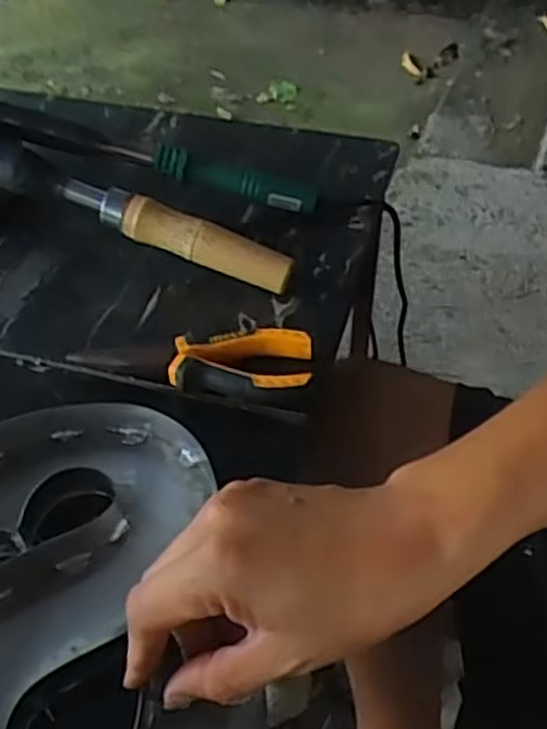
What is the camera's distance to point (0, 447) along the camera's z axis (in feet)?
1.498

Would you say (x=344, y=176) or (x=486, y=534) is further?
(x=344, y=176)

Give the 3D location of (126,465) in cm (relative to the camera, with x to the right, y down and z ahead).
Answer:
(-8.6, 5.9, 44.9)

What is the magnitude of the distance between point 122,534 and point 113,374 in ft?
0.377

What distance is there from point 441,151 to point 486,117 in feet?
0.850

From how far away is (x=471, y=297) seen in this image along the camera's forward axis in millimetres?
1434

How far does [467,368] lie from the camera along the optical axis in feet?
4.230

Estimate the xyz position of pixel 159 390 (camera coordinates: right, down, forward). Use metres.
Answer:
(-0.073, 0.017, 0.489)

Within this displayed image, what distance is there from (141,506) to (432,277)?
3.672 ft

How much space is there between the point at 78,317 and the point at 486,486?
0.323 m

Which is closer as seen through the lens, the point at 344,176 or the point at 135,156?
the point at 135,156

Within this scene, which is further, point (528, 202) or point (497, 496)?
point (528, 202)

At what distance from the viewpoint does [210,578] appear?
293mm

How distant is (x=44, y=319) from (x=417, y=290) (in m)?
0.996

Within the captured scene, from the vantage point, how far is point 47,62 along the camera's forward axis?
2442 millimetres

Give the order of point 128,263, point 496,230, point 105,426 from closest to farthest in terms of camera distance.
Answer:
point 105,426 → point 128,263 → point 496,230

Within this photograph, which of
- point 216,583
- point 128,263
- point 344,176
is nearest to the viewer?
point 216,583

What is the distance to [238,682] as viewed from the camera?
31.8 centimetres

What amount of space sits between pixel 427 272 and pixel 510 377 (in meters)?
0.293

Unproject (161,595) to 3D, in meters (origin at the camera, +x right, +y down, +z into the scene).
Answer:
(-0.045, 0.092, 0.303)

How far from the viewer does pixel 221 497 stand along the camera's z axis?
0.319 meters

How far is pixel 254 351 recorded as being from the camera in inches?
19.40

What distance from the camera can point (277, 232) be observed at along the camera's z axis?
58.5 centimetres
